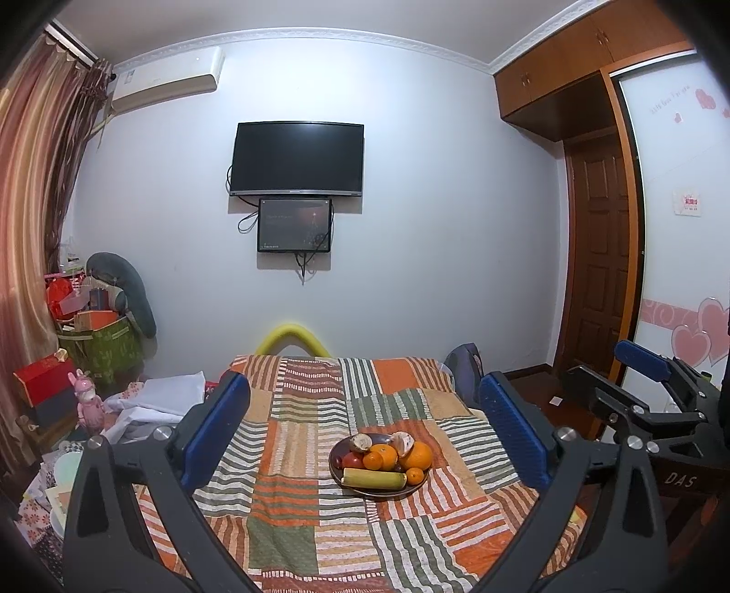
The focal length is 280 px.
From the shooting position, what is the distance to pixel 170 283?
136.1 centimetres

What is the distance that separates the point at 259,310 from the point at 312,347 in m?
0.371

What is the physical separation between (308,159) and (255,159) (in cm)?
28.9

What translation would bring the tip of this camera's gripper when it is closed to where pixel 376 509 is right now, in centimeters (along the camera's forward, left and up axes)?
(23.6, -1.9, -32.4)

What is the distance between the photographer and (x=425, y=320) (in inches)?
68.39

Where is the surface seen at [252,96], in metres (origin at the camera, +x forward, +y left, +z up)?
(1.287, 0.684, 1.193)

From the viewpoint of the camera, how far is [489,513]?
32.8 centimetres

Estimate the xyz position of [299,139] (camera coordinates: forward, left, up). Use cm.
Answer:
(133.7, 36.0, 84.1)

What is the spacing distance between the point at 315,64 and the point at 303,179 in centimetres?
85.7

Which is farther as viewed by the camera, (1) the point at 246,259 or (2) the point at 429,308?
(2) the point at 429,308

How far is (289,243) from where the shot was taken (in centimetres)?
141.8

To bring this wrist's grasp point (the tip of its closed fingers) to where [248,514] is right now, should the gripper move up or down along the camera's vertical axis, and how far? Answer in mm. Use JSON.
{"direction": "down", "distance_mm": 309}

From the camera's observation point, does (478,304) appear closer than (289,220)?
No

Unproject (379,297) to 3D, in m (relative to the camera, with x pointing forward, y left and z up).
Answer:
(1.648, -0.083, -0.018)

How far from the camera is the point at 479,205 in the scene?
1.695 meters

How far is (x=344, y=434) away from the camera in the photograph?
57.9 centimetres

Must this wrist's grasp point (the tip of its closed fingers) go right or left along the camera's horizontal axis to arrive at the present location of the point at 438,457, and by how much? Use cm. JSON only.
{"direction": "right", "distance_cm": 15.1}

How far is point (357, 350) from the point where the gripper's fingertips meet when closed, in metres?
1.576

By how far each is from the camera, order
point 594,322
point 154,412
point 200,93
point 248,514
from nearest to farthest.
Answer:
1. point 248,514
2. point 154,412
3. point 200,93
4. point 594,322

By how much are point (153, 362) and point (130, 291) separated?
0.510 m

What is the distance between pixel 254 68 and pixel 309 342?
1.780 metres

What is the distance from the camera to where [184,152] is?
125.7 cm

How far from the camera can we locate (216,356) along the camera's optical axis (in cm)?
149.1

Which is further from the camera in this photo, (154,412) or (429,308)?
(429,308)

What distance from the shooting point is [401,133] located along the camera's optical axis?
59.64 inches

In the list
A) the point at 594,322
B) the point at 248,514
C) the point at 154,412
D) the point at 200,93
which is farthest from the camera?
the point at 594,322

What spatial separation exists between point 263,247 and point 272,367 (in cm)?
80.2
